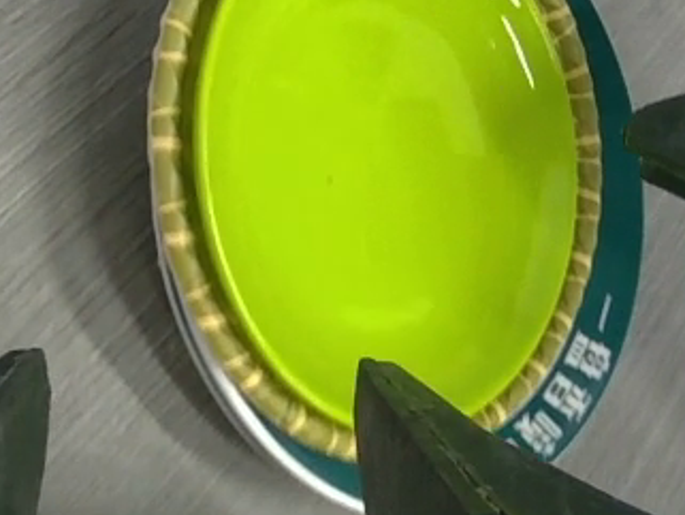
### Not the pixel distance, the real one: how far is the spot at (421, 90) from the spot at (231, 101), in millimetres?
They're about 77mm apart.

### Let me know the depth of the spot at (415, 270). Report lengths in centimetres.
The spot at (415, 270) sits about 28.9cm away.

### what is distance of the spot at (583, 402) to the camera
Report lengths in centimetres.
Estimated at 32.9cm.

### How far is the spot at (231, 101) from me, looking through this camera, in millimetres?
About 234mm.

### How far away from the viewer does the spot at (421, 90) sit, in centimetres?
29.0cm or so.

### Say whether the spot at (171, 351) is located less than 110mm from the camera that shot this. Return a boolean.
false

